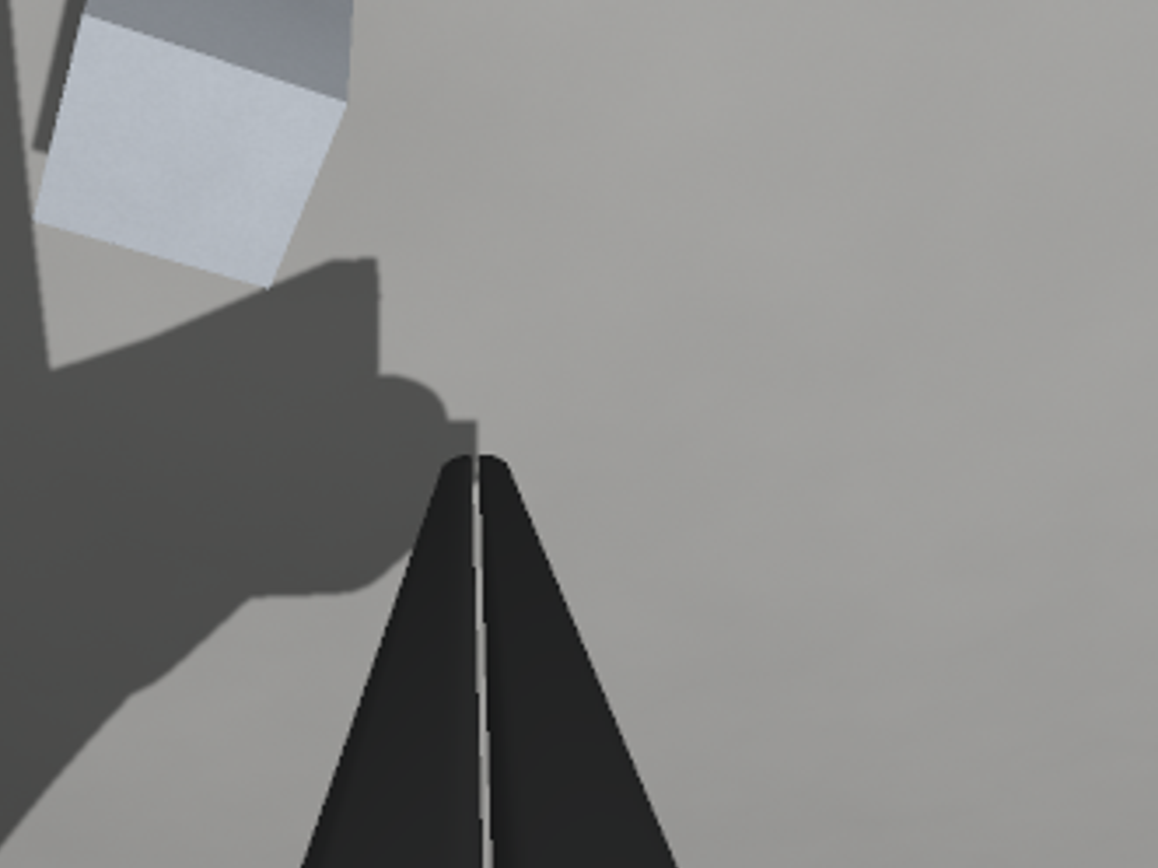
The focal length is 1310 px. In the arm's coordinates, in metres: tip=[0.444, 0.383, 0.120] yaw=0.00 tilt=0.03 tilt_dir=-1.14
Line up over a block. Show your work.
Block: pixel (197, 92)
Spot straight below the gripper: (459, 157)
Error right in the picture ~ -0.030 m
Error up in the picture ~ 0.032 m
Picture right, in the arm's axes = (cos(yaw), sin(yaw)) = (cos(0.00), sin(0.00)) = (1.000, 0.000)
Picture up, in the arm's axes = (-sin(yaw), cos(yaw)) = (0.000, 1.000)
Move = error right * picture right + error up * picture up = -0.030 * (1.000, 0.000) + 0.032 * (0.000, 1.000) = (-0.030, 0.032) m
Goal = tip + move = (0.444, 0.383) + (-0.030, 0.032) = (0.414, 0.415) m
Distance to move = sqrt((-0.030)**2 + 0.032**2) = 0.044 m
Already lined up (within 0.02 m)? 0.044 >= 0.02, so no
